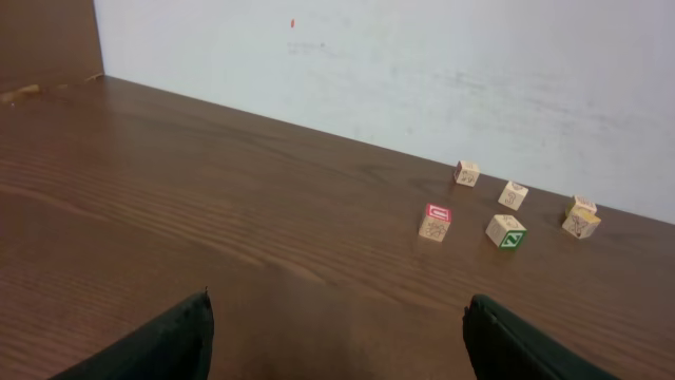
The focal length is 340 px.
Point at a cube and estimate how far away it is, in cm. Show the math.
Pixel: (507, 232)
Endpoints: (492, 218), (519, 245)
Size in the image = sqrt((519 - 492)^2 + (245 - 218)^2) = 38 px
Actual size ≈ 4.7 cm
Depth = focal length * actual size / size in the image = 340 * 4.7 / 38 = 42.1 cm
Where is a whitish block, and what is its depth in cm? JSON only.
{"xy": [514, 193], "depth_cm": 51.5}
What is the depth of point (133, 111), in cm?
54.5
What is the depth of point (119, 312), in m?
0.256
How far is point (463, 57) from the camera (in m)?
0.519
